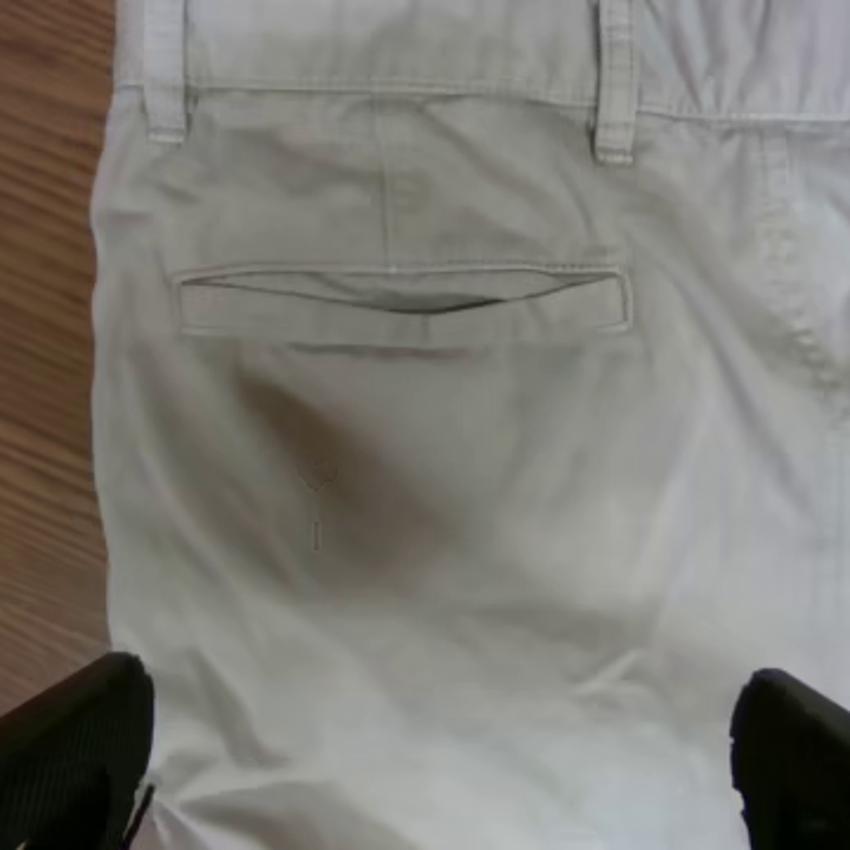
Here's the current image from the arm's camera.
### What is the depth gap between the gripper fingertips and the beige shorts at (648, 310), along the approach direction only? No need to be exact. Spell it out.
one hundred eighty millimetres

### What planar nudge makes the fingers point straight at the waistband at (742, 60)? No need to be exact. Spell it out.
ninety-five millimetres to the right, seventy-one millimetres up

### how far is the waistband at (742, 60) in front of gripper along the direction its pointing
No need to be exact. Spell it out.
two hundred one millimetres

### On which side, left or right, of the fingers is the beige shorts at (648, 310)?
right

